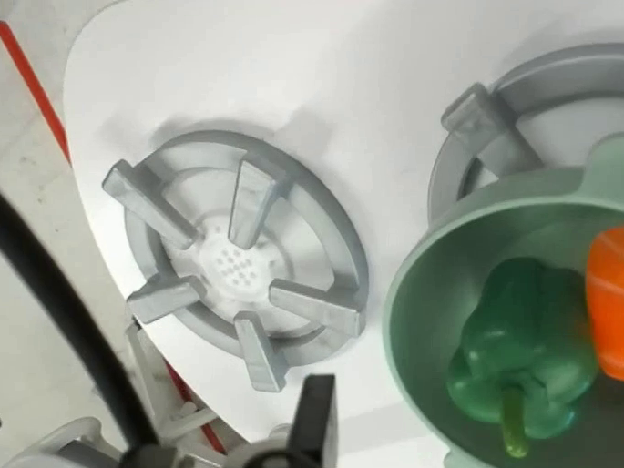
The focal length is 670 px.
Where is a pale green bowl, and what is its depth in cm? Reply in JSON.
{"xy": [427, 306], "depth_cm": 24.2}
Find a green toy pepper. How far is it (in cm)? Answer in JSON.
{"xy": [516, 350], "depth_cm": 20.6}
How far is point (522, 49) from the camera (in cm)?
23.3
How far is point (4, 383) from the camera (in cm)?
231.2
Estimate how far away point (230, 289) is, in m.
0.34
